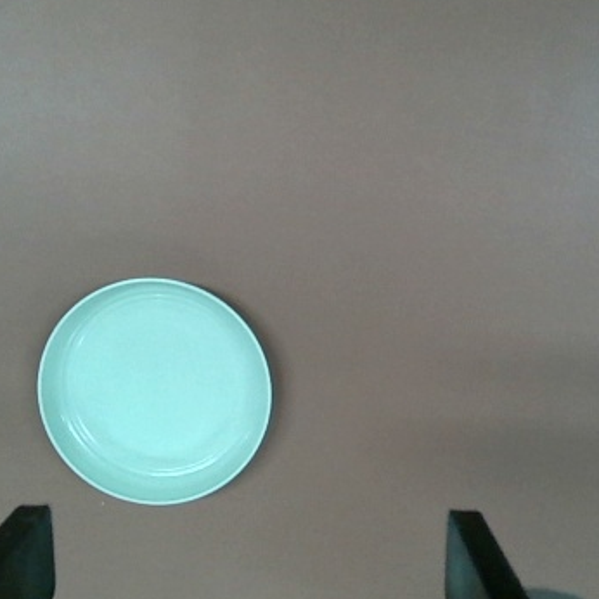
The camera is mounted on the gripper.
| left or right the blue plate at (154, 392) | Left |
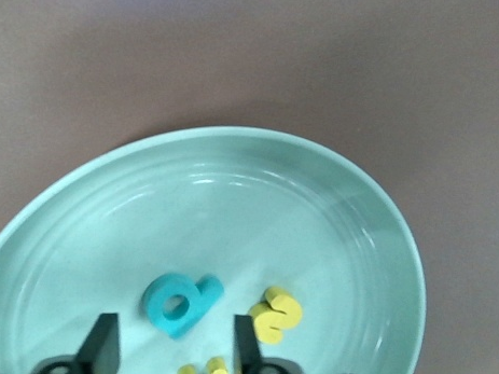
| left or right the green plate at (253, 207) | Right |
